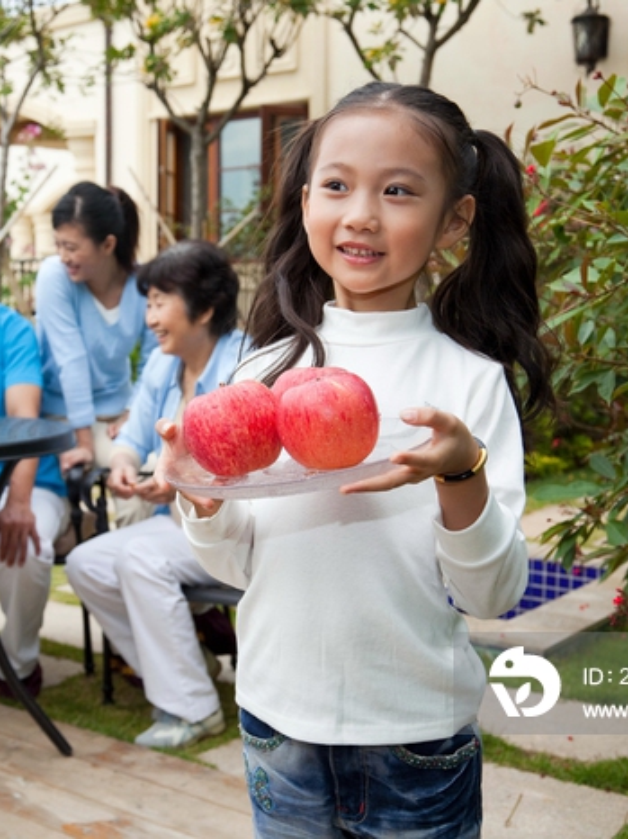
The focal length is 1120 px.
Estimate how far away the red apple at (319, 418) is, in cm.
124.9
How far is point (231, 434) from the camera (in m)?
1.317
